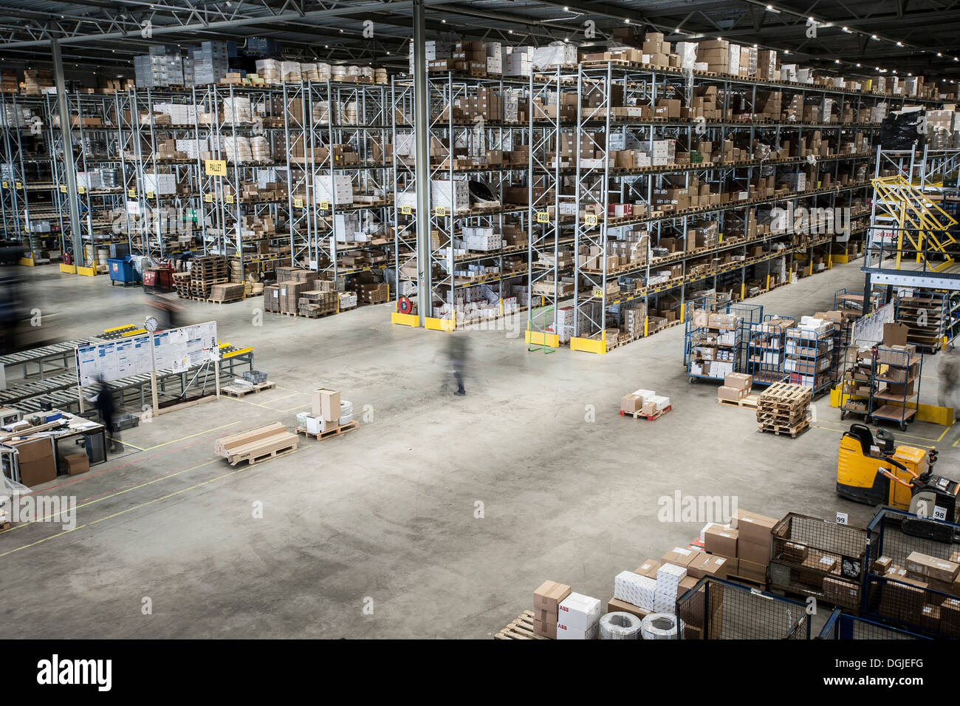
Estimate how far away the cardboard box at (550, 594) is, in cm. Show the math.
Endpoints: (533, 591), (571, 591)
Actual span ≈ 32.4 cm
Span in the image = 571 - 533 = 38 px
Focal length ≈ 810 px
Depth = focal length × actual span / span in the image = 810 × 32.4 / 38 = 690.6 cm
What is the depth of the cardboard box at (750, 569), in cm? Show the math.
Endpoints: (737, 568), (766, 575)
Actual span ≈ 30.3 cm
Span in the image = √((766 - 737)² + (575 - 568)²) = 30 px
Depth = focal length × actual span / span in the image = 810 × 30.3 / 30 = 818.1 cm
